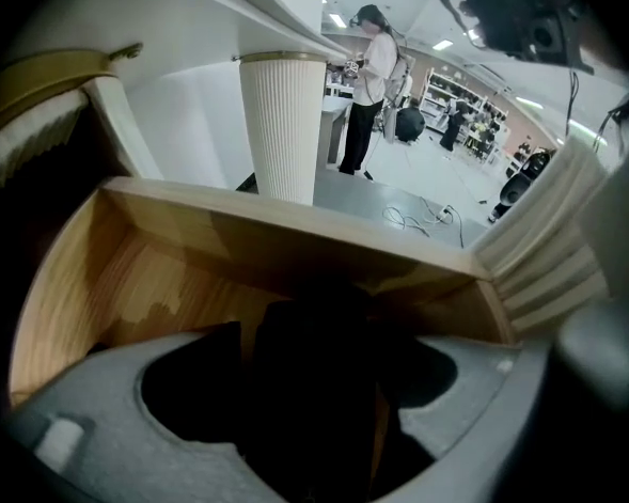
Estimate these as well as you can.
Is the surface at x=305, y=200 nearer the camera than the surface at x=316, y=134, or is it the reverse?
surface at x=316, y=134
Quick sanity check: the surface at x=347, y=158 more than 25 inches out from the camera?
Yes.
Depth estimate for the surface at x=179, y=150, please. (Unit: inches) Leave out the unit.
16.4
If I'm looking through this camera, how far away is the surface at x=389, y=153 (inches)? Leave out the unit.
61.9
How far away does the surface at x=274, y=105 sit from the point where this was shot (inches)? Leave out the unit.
13.8
